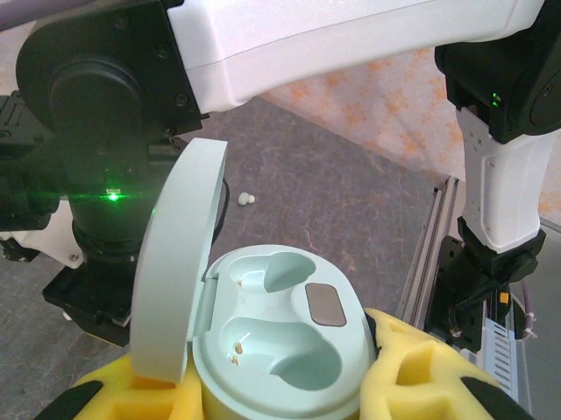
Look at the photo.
Compute the depth of the spot at pixel (441, 245) in camera coordinates. I need it in m. 0.560
Depth estimate for the spot at pixel (484, 108), please. I need it in m. 0.254
what depth is the spot at pixel (446, 134) at
I need it in m. 0.699
